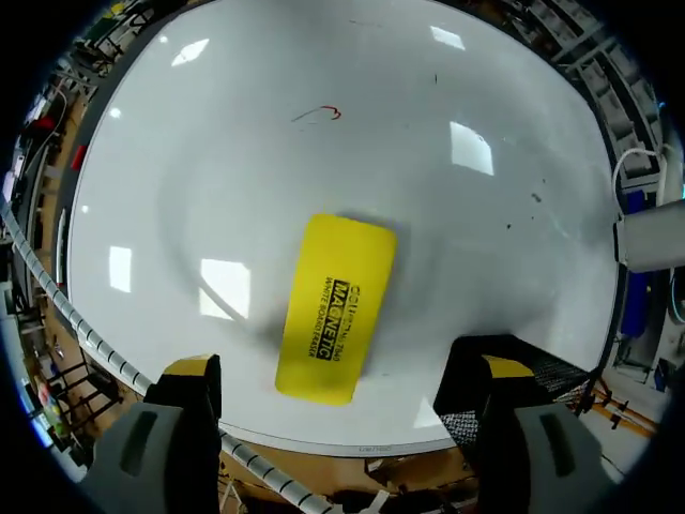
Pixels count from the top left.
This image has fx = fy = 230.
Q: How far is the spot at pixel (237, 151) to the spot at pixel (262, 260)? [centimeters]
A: 8.4 centimeters.
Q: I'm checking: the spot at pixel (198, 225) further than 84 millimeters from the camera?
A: Yes.
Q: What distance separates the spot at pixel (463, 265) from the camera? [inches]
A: 5.9 inches.
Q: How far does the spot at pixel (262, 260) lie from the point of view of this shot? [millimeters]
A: 141 millimeters.
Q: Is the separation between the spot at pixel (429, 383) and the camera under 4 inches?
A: No.
